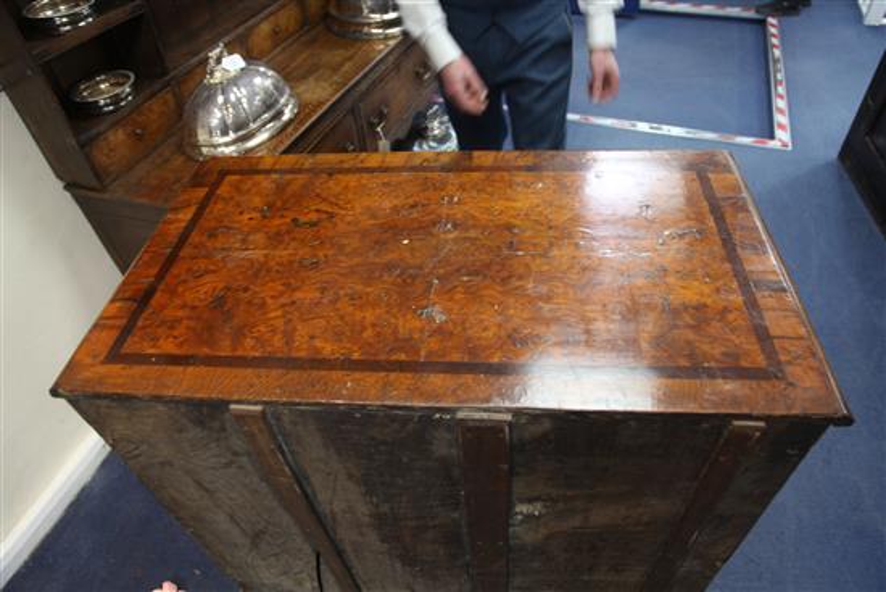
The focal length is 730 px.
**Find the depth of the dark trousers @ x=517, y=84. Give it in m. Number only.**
1.905

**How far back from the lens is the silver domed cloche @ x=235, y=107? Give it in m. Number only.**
1.900

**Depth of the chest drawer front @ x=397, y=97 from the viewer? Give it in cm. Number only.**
248.6

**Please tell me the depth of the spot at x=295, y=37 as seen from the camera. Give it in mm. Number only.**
2431

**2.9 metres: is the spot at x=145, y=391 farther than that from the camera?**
no

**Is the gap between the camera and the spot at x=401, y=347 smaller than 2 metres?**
yes

